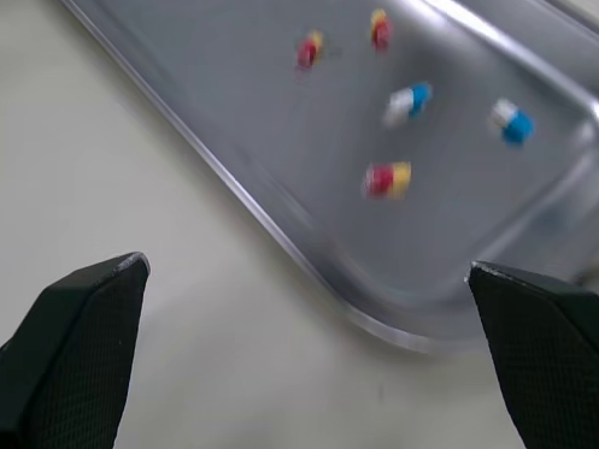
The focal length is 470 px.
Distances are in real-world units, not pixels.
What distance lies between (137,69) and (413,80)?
132 millimetres

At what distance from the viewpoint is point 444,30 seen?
0.870 ft

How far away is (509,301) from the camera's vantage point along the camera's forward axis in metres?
0.088

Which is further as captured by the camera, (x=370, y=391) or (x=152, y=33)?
(x=152, y=33)

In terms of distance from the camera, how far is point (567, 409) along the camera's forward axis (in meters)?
0.071

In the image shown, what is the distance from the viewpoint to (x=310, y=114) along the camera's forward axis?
21.6 centimetres

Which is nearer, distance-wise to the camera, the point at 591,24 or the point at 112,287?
the point at 112,287

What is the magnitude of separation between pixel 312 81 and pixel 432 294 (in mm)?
119

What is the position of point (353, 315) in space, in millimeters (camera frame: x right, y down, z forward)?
(17, 30, 152)

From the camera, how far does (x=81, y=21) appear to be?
8.59 inches

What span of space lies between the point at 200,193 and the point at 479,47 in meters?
0.177

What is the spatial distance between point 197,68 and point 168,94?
0.117 feet

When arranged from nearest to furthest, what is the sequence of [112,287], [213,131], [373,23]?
[112,287]
[213,131]
[373,23]

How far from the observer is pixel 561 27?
25.2cm

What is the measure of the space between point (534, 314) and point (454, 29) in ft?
0.752

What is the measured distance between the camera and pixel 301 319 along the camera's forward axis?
16.1cm

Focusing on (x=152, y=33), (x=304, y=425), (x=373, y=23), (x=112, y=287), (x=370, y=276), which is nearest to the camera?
(x=112, y=287)

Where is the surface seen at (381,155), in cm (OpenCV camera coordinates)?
(3.5, -3.0, 20.8)

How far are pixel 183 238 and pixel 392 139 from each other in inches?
4.11

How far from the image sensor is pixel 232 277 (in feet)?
0.546

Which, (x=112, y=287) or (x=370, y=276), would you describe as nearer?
(x=112, y=287)

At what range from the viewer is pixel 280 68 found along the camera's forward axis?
0.231 m

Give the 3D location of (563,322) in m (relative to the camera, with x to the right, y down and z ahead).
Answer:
(0.040, 0.015, 0.072)
